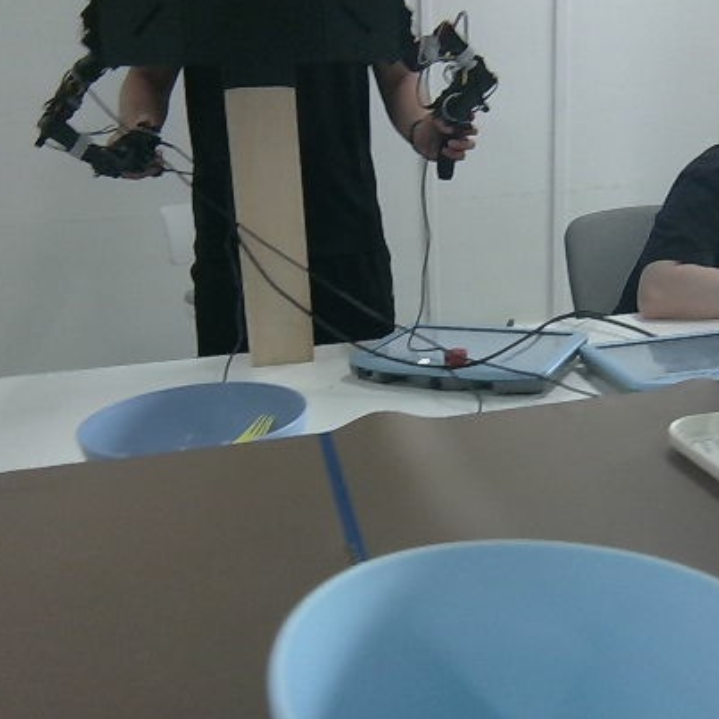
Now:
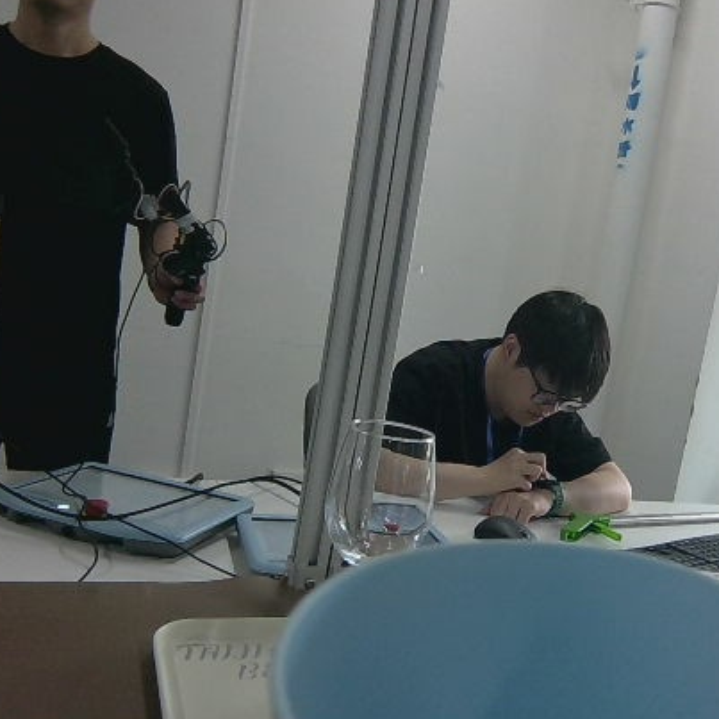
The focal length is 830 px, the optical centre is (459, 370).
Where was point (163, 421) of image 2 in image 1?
[407, 292]
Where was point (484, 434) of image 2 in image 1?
out of view
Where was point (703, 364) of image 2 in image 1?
out of view
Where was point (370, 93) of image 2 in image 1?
out of view
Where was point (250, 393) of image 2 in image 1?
[483, 250]
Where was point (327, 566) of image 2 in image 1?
out of view
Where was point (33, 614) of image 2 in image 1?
[529, 433]
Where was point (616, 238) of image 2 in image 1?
out of view
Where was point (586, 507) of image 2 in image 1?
out of view
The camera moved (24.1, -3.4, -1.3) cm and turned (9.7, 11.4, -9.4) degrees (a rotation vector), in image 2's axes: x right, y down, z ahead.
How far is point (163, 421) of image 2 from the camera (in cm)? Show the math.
Same point in image 1: (407, 292)
Lens distortion: small
Without the rotation = (407, 292) rotated by (-9.7, -11.4, 9.4) degrees = (240, 411)
Shift in x = 240 - 163 = 77 px
Pixels from centre = 240 - 459 = -219 px
Depth = (focal length * move right - pixels from centre * move ahead) / shift = (830 * 24.1 - (-219) * (-1.3)) / 77 = (20003 - 284.7) / 77 = 19718.3 / 77 = 256.1 cm
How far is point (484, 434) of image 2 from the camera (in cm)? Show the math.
Same point in image 1: out of view, so can't triangulate
Depth by eye: about 163.6 cm
